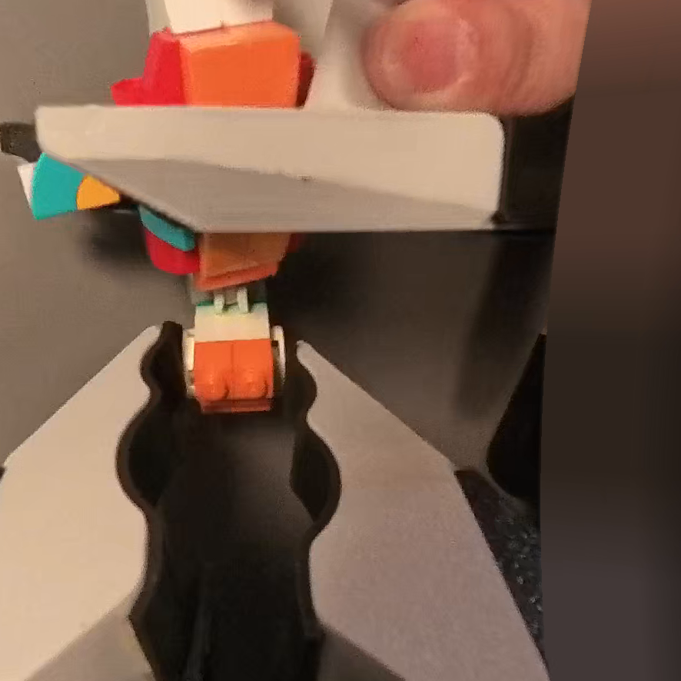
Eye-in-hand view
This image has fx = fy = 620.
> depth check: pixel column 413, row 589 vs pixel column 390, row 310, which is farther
That's pixel column 390, row 310.
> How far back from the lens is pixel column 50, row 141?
Maybe 7.6 cm.
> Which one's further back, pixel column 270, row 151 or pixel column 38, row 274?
Pixel column 38, row 274, it's more distant.
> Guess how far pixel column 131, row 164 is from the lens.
It's 8.0 cm away.
